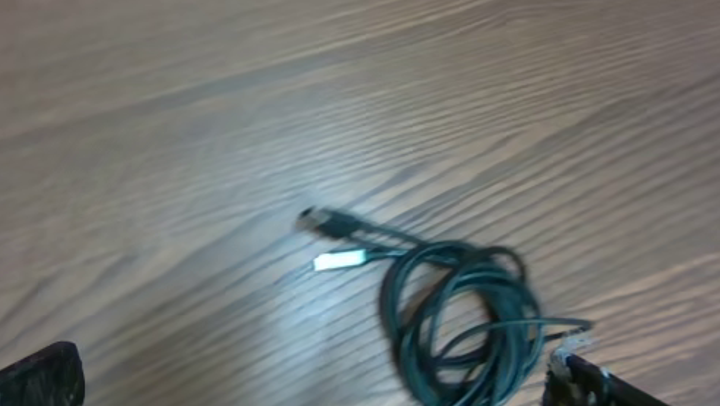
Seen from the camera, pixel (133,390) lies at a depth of 25.1 cm.
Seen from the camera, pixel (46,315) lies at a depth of 25.0 cm.
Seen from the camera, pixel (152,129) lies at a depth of 28.7 cm.
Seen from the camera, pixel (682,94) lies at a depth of 37.4 cm.
